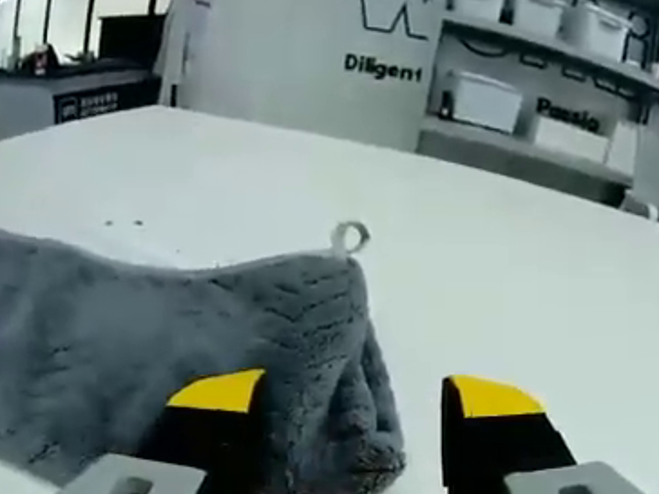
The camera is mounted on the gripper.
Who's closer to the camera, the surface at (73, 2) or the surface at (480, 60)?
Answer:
surface at (480, 60)
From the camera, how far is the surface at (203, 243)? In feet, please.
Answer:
1.1
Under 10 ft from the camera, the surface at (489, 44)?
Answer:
Yes
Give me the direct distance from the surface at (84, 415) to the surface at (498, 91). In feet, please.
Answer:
7.0
